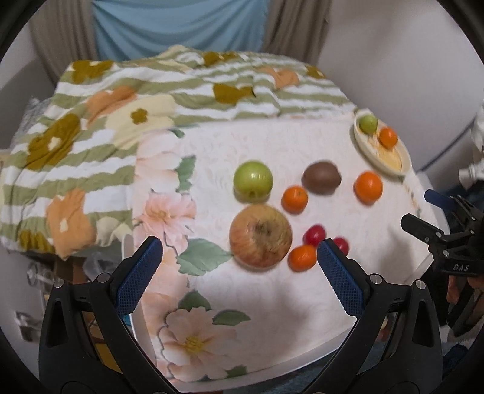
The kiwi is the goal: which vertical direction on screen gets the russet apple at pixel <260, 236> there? up
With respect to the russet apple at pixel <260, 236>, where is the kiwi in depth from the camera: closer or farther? farther
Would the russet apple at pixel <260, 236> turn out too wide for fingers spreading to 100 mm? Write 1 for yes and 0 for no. 0
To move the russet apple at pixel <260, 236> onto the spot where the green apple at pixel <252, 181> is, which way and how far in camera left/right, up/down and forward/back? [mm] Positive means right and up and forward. -5, 56, 54
